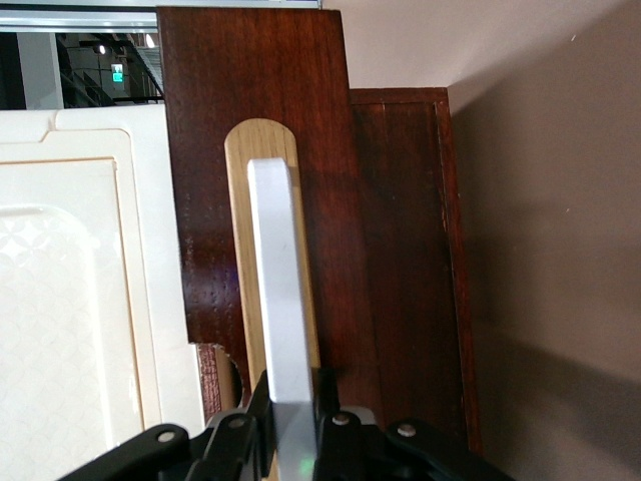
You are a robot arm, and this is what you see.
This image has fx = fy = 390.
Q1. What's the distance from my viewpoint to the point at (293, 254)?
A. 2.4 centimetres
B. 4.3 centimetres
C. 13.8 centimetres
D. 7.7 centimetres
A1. C.

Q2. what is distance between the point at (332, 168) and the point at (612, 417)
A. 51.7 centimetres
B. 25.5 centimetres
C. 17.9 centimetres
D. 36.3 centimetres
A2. C.

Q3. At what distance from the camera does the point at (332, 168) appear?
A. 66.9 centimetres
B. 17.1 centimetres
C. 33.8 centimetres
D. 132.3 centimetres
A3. B.

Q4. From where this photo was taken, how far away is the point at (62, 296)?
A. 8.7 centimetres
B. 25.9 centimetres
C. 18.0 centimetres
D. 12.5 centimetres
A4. B.

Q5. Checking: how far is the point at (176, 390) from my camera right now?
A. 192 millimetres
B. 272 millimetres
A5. B.

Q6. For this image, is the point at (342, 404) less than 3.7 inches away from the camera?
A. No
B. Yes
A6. A.

